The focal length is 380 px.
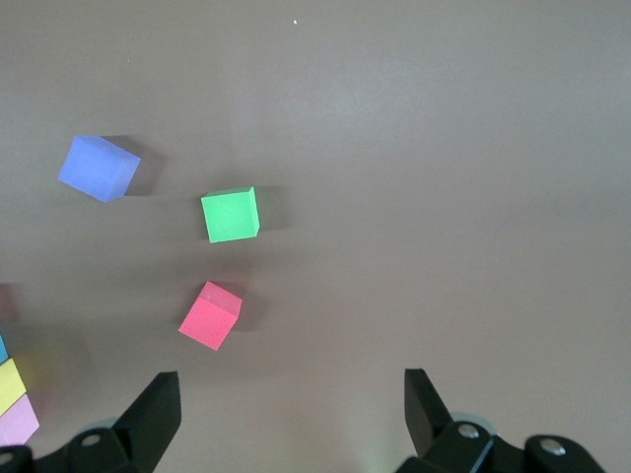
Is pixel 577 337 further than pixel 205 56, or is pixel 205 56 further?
pixel 577 337

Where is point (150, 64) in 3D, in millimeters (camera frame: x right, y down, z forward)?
(-217, -225, 490)

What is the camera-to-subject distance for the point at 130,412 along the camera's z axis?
11.9 centimetres

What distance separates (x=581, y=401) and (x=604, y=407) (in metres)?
0.050

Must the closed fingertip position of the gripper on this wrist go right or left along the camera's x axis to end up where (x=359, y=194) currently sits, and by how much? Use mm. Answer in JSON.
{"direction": "right", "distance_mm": 71}

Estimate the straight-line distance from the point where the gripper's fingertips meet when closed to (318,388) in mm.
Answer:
501

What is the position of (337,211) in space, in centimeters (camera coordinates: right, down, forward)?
(2.9, -3.9, 55.7)

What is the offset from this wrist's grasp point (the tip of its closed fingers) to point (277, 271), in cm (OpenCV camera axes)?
(-4.9, -1.0, 40.9)

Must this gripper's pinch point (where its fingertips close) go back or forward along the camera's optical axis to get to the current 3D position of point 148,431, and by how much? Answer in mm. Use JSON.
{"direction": "back", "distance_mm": 43}

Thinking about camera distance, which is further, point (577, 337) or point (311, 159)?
point (577, 337)

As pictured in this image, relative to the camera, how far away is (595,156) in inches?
22.31

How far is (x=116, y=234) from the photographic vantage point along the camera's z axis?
54.0 cm

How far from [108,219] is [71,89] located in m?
0.174

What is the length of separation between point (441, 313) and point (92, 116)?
0.582 metres

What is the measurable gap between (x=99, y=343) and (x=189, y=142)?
33.8cm

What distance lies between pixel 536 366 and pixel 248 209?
0.556 metres

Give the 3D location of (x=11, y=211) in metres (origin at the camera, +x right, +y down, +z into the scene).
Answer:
(-0.422, -0.037, 0.520)

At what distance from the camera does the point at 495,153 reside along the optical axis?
0.554m

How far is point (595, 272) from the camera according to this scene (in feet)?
2.018

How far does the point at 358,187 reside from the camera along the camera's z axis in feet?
1.808

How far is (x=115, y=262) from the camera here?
549 millimetres

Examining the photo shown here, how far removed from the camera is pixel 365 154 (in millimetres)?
540

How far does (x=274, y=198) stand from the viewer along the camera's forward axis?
545 millimetres

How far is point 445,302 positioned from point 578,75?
37.9 centimetres

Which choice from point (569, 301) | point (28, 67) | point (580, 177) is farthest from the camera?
point (569, 301)

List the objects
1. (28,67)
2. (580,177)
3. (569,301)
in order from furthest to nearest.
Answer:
1. (569,301)
2. (580,177)
3. (28,67)
